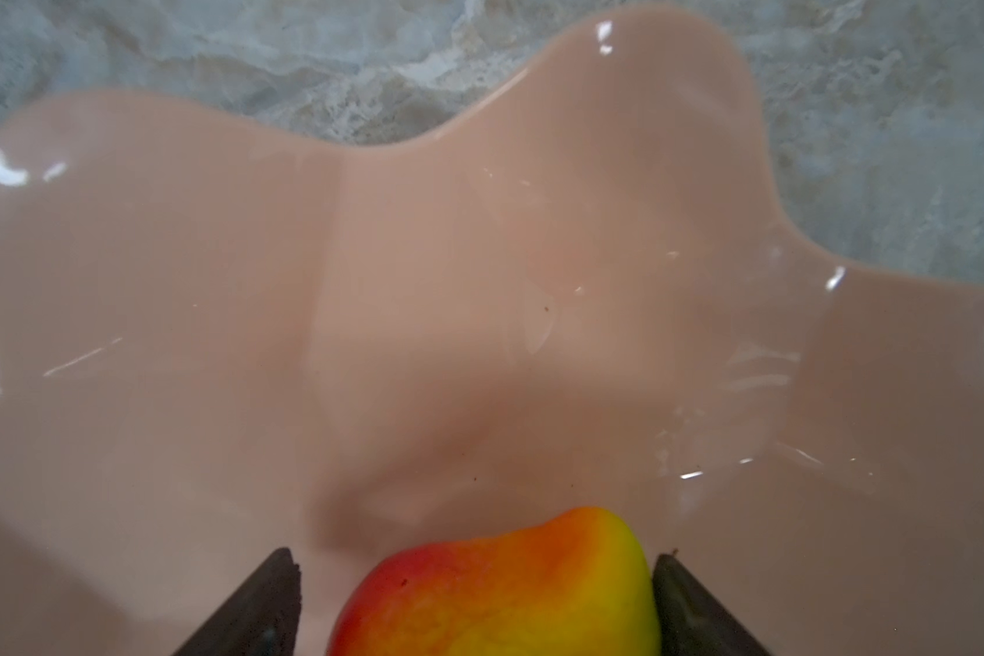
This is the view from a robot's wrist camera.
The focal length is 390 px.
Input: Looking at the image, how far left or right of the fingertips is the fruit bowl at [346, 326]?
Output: Left 3.9 cm.
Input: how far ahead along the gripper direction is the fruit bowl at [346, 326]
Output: 3.6 cm.
